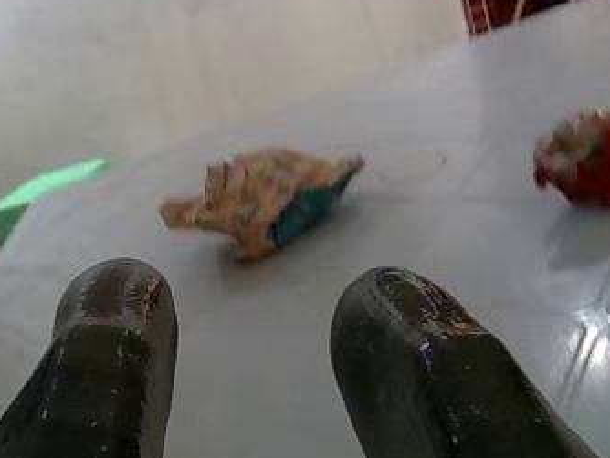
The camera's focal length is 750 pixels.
<question>Give the depth of pixel [397, 229] relative to the camera.</question>
<answer>48.3 cm.</answer>
<question>What's the distance between pixel [554, 24] and pixel [395, 312]?</question>
<answer>86.5 cm.</answer>
<question>Answer this for the image: pixel [395, 312] closer to the camera than pixel [554, 24]?</question>
<answer>Yes.</answer>
<question>pixel [335, 177] or pixel [358, 303] nearer to camera</question>
<answer>Pixel [358, 303].</answer>
